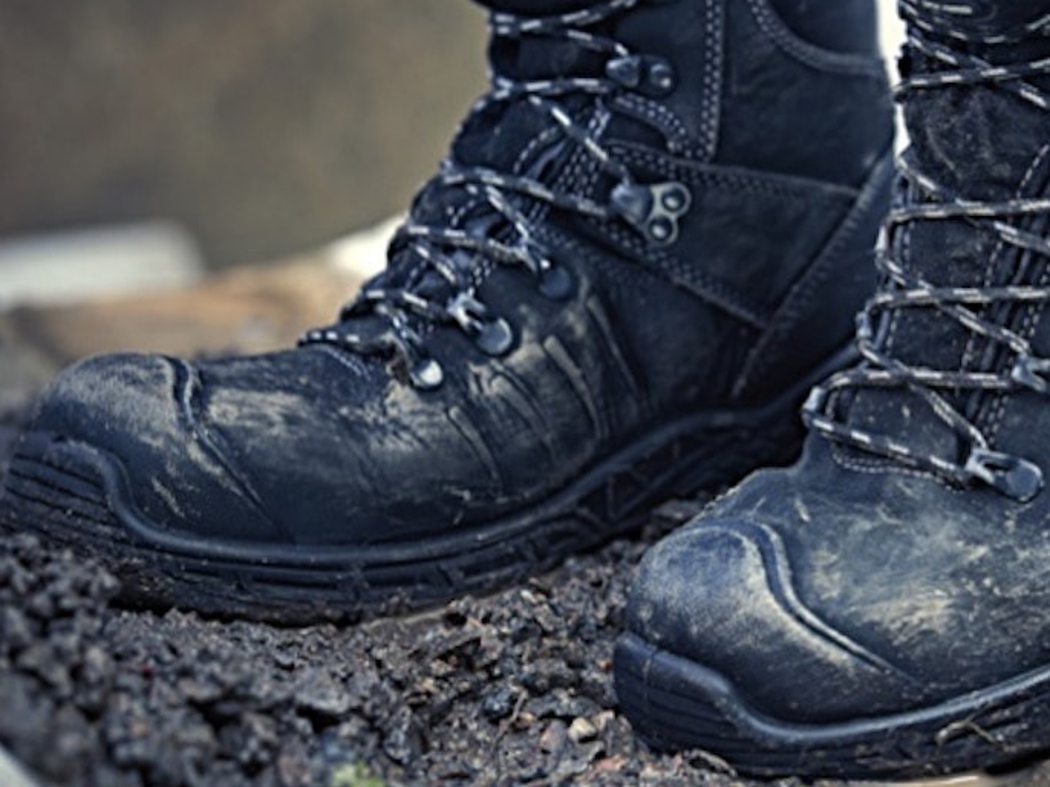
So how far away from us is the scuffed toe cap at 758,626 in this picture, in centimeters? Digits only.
87.5
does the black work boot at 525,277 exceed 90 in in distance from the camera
nope
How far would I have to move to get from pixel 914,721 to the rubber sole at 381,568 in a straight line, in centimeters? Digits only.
19.2
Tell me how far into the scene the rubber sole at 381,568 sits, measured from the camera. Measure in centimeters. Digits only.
97.1
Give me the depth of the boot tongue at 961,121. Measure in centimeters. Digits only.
88.6
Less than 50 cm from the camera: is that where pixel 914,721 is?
nope
